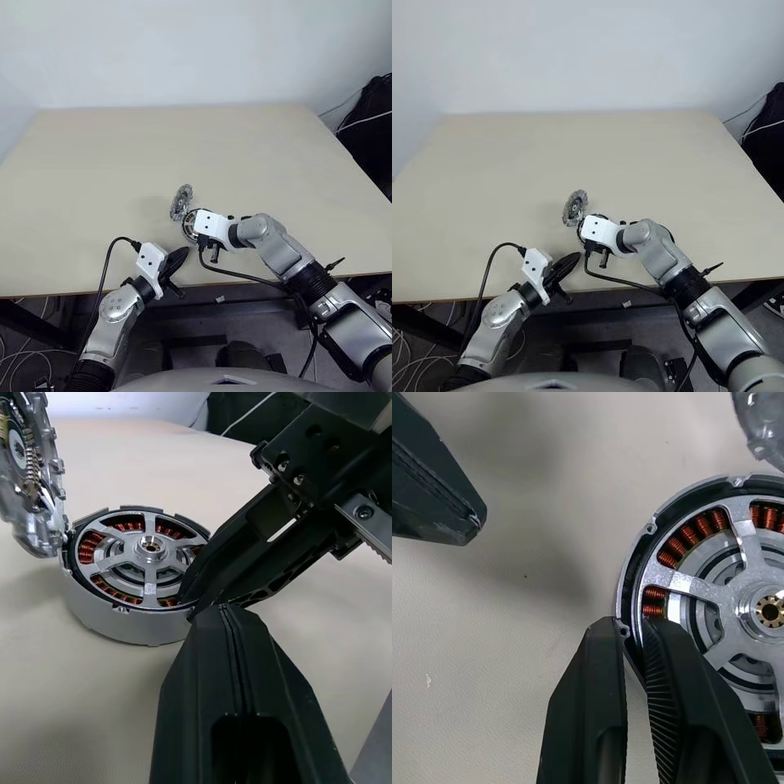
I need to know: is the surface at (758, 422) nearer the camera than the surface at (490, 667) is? Yes.
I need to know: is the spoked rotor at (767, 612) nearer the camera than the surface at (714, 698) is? No.
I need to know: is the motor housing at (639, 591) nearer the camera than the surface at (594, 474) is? Yes.
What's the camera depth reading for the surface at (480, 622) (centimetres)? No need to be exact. 12 cm.
